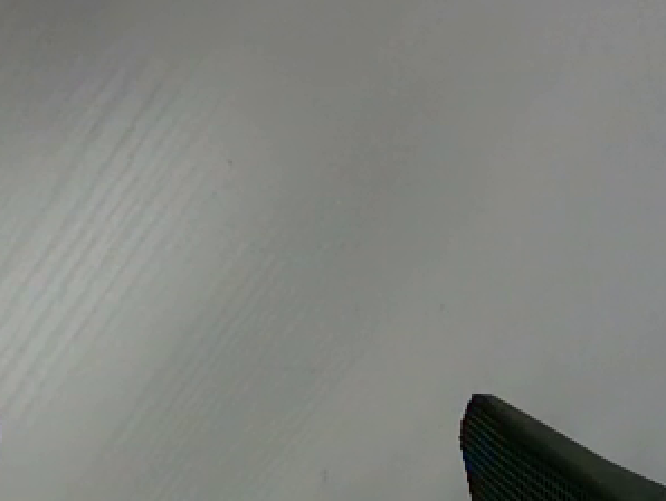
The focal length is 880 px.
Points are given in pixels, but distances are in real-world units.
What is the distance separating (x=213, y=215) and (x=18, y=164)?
5.9cm

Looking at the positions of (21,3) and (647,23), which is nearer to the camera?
(21,3)

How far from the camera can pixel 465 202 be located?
0.992 ft

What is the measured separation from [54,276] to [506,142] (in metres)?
0.153

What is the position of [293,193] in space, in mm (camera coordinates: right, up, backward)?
(-12, 17, -266)

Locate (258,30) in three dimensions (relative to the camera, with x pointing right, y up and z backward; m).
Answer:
(-0.020, 0.059, -0.238)

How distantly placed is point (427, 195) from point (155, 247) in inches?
3.69

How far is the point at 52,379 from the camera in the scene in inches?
9.91

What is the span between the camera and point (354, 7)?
0.250m

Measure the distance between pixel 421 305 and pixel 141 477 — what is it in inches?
4.46

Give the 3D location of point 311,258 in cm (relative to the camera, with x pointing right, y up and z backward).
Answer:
(-0.7, -0.3, -28.0)

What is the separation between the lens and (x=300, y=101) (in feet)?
0.835

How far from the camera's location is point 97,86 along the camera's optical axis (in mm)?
222

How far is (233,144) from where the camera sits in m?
0.249

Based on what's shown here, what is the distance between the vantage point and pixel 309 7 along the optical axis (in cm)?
24.3

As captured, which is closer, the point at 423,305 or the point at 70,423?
the point at 70,423

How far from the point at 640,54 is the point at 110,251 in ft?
0.630

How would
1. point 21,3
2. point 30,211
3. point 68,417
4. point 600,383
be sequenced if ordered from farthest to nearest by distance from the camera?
point 600,383
point 68,417
point 30,211
point 21,3

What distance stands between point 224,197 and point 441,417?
0.465 feet

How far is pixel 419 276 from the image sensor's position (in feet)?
1.006

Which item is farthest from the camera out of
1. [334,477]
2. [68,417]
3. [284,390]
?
[334,477]

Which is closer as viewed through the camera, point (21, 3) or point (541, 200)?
point (21, 3)

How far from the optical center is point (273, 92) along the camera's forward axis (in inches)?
9.78
